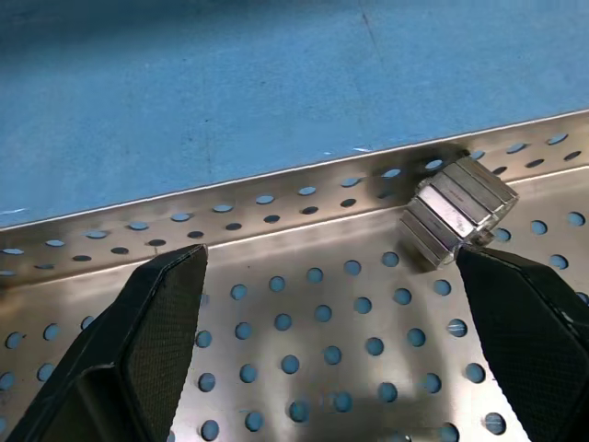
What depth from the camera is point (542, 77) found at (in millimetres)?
168

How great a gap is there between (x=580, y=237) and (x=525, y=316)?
0.090 m

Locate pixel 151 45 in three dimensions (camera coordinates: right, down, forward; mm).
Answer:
(-74, -94, 190)

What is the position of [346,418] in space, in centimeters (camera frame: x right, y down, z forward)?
(1.8, 6.4, 11.7)

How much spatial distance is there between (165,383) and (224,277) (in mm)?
71

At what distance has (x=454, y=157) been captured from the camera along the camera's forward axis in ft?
0.414

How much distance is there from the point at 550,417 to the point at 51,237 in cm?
13.8

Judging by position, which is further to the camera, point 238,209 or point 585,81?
point 585,81

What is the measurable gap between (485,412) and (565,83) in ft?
0.494

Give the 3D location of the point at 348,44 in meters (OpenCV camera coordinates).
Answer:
(0.029, -0.090, 0.182)

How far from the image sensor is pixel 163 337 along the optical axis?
0.070 meters

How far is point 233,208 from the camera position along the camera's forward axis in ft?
0.410

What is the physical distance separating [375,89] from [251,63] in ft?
0.208

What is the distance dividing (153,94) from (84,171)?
0.050 metres

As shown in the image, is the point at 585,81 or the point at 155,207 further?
the point at 585,81

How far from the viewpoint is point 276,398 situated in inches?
4.76

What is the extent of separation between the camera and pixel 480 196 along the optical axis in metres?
0.112

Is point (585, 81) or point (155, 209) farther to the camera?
point (585, 81)

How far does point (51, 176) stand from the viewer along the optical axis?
159mm

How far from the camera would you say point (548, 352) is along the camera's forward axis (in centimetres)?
6.5

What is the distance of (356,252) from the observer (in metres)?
0.140
